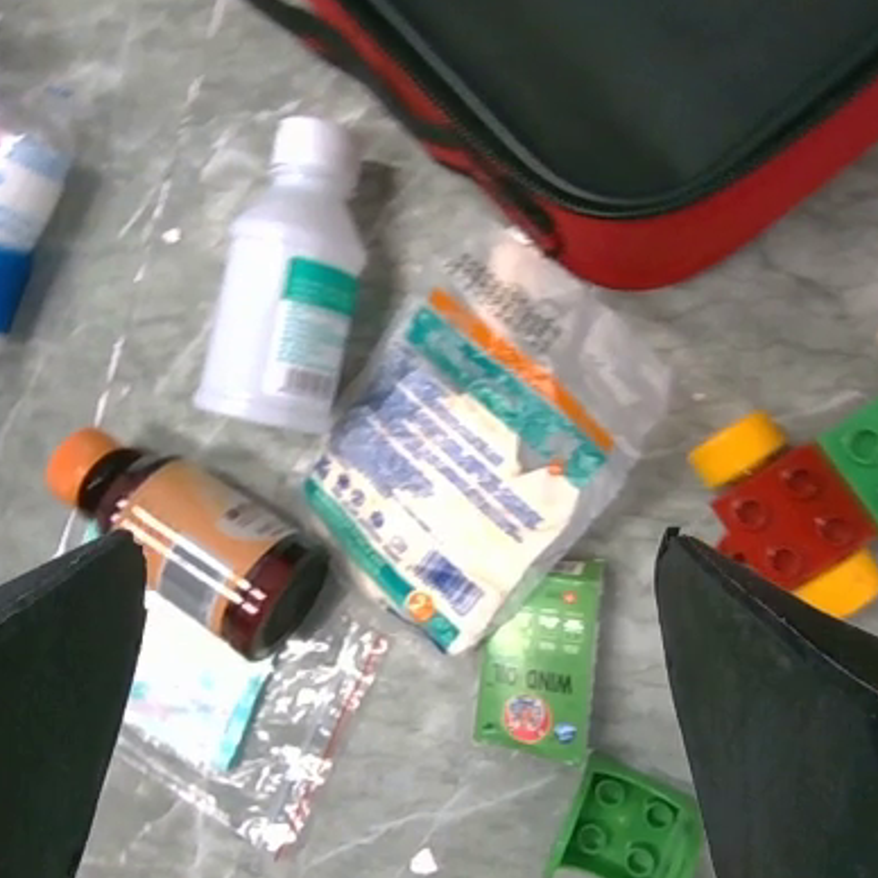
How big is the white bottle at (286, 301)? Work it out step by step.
Real size: about 9.9 cm
Edges: (260, 422), (325, 122)
Size in pixels = sqrt((325 - 260)^2 + (422 - 122)^2) = 307 px
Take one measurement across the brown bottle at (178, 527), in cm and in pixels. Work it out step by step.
Real size: about 10.4 cm
Edges: (62, 445), (306, 617)
Size in pixels = sqrt((306 - 62)^2 + (617 - 445)^2) = 299 px
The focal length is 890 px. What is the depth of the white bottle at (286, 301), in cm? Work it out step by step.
Distance = focal length * real size / size in pixels = 890 * 9.9 / 307 = 28.7 cm
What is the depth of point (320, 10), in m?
0.253
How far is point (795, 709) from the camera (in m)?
0.092
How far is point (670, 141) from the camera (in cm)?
27.8
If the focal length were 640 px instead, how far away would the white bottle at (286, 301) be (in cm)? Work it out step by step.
Distance = focal length * real size / size in pixels = 640 * 9.9 / 307 = 20.6 cm
